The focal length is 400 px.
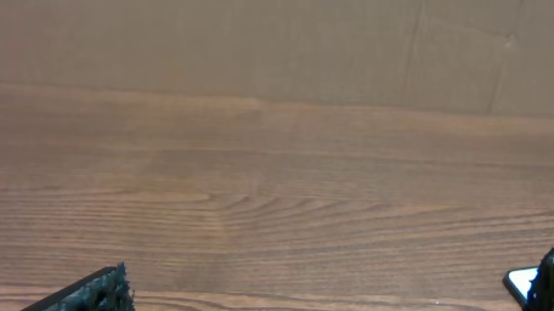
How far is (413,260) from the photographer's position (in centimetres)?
32.9

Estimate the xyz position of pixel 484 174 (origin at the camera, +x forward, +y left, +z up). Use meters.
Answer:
(0.446, -0.247, -0.023)

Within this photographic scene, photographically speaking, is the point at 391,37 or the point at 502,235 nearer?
the point at 502,235

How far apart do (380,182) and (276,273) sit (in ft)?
0.563

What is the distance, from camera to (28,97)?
0.591 meters

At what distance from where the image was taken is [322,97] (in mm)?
614

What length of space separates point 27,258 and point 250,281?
177 millimetres

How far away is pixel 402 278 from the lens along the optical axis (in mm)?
313

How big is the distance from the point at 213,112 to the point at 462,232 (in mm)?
362

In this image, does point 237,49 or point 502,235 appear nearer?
point 502,235

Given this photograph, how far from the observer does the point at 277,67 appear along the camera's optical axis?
59.4 centimetres

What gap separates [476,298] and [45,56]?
639 mm

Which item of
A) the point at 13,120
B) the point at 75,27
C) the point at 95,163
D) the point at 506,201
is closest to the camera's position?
the point at 506,201

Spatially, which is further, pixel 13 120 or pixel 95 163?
pixel 13 120

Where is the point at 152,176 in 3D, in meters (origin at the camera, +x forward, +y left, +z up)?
(0.429, 0.129, -0.022)

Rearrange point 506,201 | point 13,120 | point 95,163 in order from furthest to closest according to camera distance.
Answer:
point 13,120, point 95,163, point 506,201

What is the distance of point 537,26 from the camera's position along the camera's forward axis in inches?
21.25

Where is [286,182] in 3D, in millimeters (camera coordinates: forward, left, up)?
(424, -11, -29)

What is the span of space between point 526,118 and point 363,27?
0.301 meters

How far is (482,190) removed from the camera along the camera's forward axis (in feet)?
1.376

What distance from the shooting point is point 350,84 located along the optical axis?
60.0 centimetres

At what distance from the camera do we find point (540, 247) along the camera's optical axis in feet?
1.126

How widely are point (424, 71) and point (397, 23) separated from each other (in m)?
0.086
